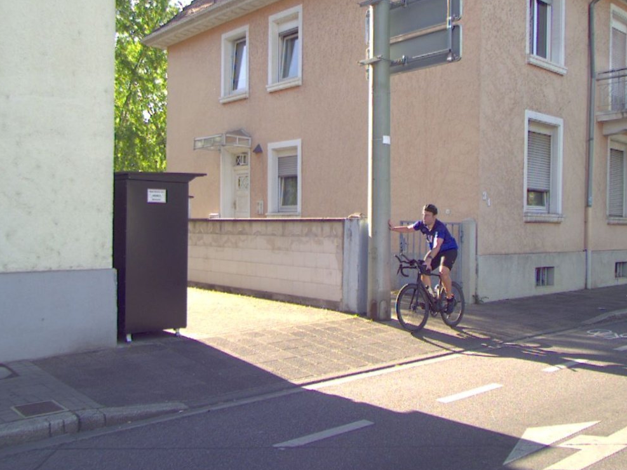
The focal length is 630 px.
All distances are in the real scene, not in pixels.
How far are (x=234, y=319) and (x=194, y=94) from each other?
476 inches

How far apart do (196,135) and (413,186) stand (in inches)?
281

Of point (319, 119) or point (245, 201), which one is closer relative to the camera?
point (319, 119)

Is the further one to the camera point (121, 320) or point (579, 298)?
point (579, 298)

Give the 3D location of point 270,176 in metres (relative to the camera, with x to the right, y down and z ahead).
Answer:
(-1.17, -1.52, 16.84)

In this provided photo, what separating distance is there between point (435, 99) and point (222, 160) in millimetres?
7488

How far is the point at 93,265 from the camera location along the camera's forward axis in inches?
272

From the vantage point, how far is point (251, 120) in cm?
1742

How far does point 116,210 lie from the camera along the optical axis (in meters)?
7.50

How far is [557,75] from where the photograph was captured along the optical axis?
14344 mm

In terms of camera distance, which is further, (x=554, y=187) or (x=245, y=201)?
(x=245, y=201)

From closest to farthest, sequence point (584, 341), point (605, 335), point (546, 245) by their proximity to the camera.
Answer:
point (584, 341), point (605, 335), point (546, 245)

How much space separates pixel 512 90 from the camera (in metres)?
13.1

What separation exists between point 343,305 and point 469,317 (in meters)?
2.04

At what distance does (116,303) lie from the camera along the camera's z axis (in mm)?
7055

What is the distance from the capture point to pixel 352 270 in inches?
396

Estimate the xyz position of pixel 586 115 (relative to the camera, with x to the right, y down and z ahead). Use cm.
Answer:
(644, -273, 1538)

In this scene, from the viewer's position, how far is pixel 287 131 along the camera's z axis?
642 inches

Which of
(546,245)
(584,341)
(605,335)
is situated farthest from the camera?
(546,245)

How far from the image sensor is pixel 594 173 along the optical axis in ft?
50.8

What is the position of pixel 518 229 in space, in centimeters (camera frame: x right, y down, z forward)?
(422, -11, 1338)

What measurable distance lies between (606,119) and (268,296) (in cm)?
1012

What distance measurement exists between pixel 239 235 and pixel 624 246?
10.5m
